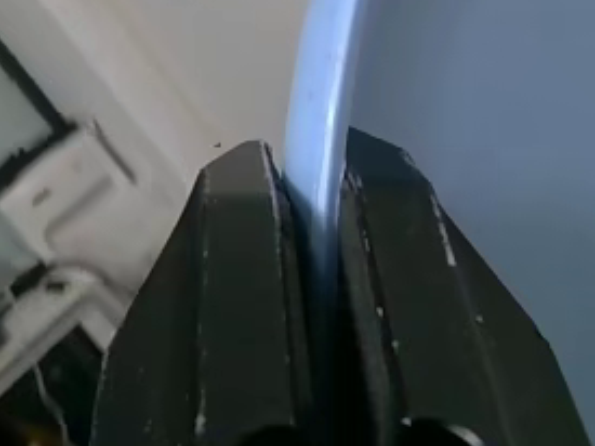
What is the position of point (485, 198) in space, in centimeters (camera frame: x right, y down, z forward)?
(2.7, -0.4, 12.6)

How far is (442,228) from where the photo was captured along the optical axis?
0.076 metres

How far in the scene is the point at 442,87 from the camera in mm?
119

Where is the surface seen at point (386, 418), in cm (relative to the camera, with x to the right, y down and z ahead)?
(0.6, 1.4, 6.5)

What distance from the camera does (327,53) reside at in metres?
0.080

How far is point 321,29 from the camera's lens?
0.082 m

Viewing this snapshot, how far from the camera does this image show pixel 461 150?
0.122 metres

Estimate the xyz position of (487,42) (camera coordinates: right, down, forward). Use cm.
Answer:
(2.8, -2.7, 12.6)

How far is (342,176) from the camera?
0.079 metres

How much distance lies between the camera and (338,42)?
7.9 centimetres

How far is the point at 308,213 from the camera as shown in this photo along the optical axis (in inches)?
3.09

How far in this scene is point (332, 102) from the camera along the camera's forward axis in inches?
3.10
